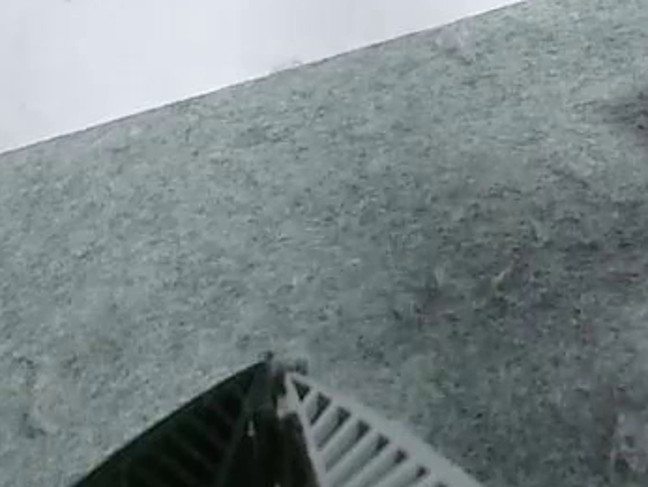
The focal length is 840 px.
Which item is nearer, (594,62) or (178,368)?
(178,368)

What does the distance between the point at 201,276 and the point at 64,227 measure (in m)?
0.088

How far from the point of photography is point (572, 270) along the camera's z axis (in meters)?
0.288

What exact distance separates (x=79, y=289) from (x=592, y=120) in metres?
0.224

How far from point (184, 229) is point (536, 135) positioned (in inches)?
6.08

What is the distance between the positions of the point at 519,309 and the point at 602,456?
62 millimetres

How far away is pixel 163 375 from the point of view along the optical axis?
0.293m

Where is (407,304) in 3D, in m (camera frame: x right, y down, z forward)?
(0.029, 0.021, 0.293)

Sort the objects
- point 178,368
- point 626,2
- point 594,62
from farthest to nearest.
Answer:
point 626,2 > point 594,62 > point 178,368

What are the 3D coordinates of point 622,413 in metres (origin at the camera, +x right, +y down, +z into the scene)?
(0.084, 0.048, 0.239)

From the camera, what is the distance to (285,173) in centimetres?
37.9

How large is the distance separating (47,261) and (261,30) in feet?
0.548

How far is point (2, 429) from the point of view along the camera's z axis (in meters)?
0.291

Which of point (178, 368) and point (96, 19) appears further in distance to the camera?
point (96, 19)

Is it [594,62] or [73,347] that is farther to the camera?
[594,62]

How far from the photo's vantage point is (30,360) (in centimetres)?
31.6

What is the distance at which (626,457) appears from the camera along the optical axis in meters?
0.227

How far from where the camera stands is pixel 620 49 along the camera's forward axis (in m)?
0.397

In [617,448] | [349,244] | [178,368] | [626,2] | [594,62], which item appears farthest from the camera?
[626,2]

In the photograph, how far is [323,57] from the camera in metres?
0.460

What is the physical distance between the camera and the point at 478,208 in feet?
1.072

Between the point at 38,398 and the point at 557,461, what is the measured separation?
17.8cm

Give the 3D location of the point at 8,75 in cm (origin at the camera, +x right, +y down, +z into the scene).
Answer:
(-16.2, -8.6, 43.6)
